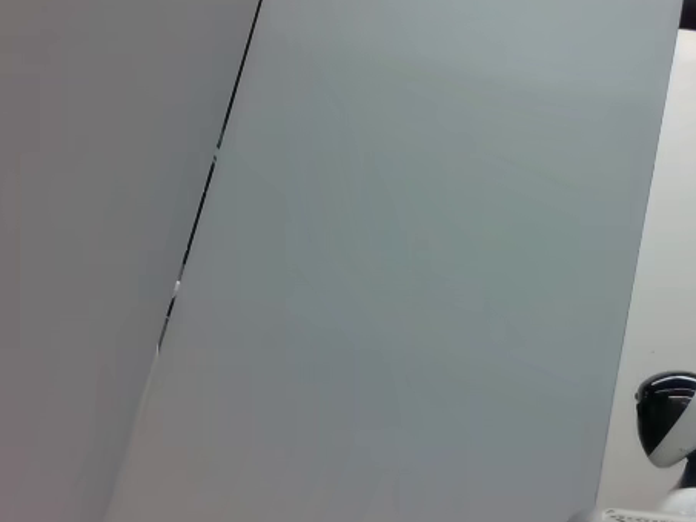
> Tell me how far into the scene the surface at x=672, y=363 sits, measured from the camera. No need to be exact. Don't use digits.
Two thousand six hundred thirty-eight millimetres
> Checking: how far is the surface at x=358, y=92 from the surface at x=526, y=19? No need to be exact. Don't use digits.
One hundred seventy-three millimetres
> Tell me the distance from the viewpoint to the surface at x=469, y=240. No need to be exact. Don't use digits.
Eight hundred thirty-two millimetres
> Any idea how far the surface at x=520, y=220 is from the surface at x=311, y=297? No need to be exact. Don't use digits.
One hundred ninety-nine millimetres
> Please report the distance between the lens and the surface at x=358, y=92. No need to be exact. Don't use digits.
Eight hundred eighty-six millimetres
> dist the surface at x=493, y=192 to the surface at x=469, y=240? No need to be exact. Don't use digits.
Fifty millimetres
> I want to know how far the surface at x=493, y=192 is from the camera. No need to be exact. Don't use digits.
Eight hundred forty millimetres
